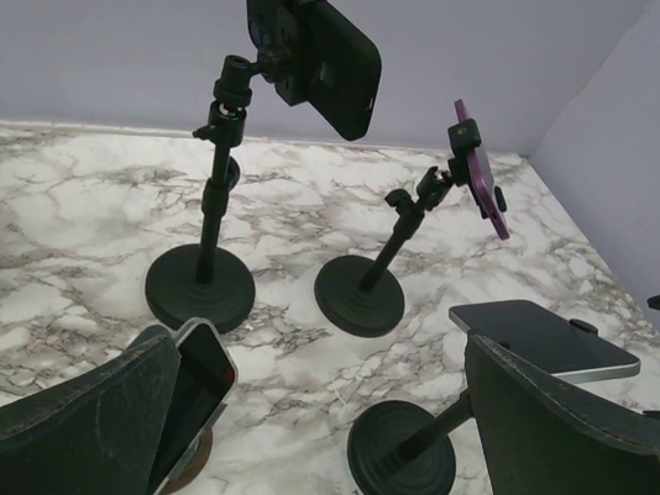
The gripper is, relative to the phone stand at (401,452) in this image, on the left.
The vertical direction in the picture that takes the phone stand at (401,452) to the small dark phone at (334,73) is up.
